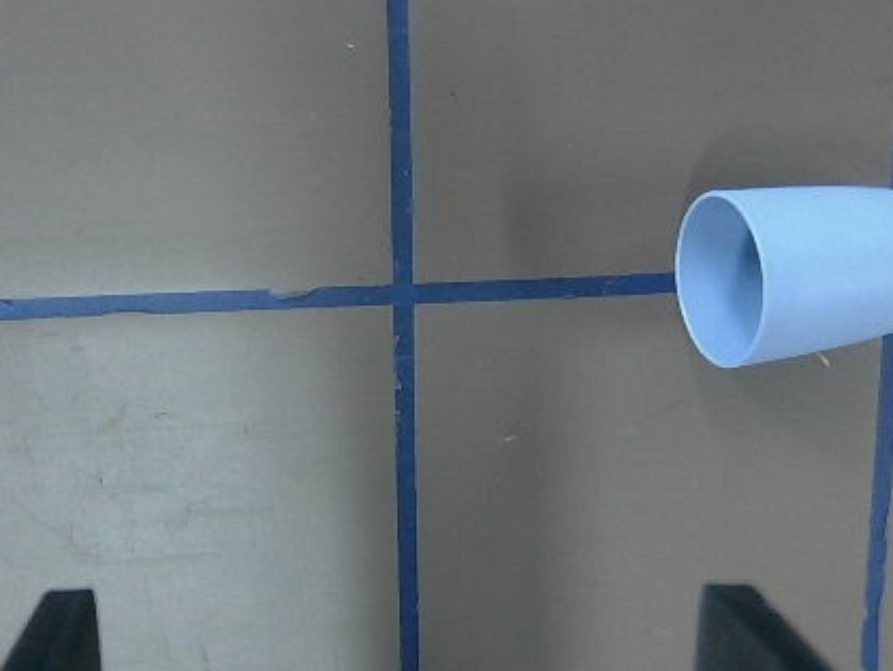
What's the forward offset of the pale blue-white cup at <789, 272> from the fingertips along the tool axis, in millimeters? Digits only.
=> 260
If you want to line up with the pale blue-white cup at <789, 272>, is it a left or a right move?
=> right
